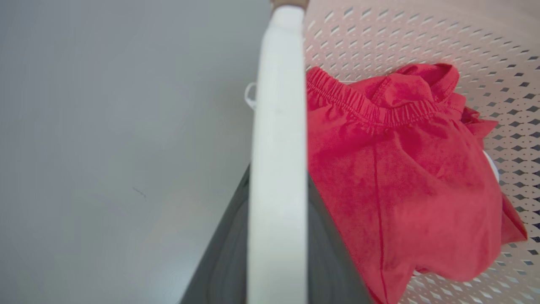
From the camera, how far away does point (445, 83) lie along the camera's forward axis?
0.165 m
